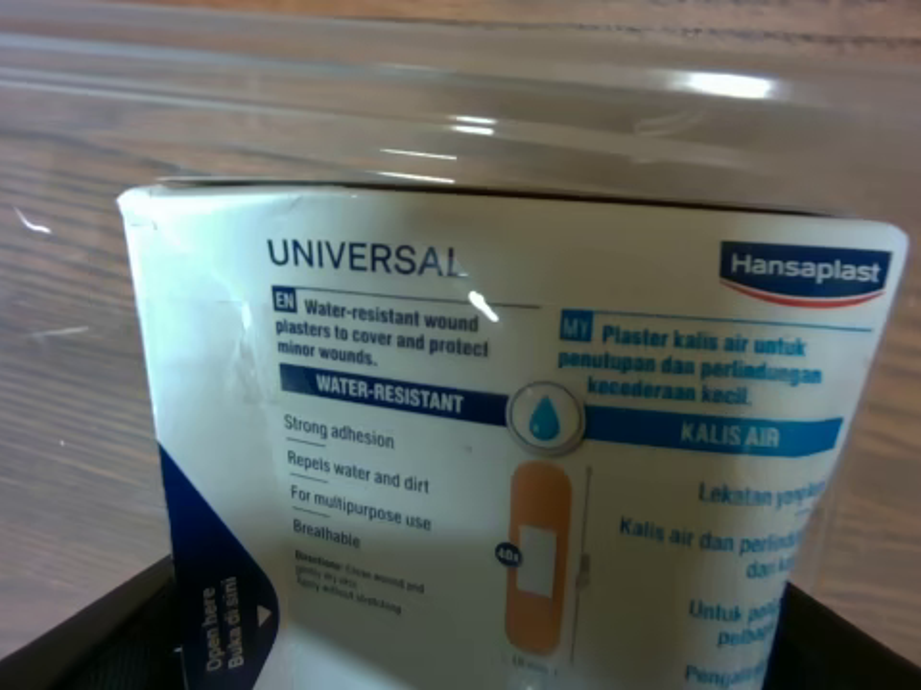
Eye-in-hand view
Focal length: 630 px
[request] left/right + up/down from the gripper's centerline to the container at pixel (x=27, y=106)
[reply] left 12.5 centimetres, up 5.9 centimetres
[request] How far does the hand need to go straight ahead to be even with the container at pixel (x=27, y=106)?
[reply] 12.1 centimetres
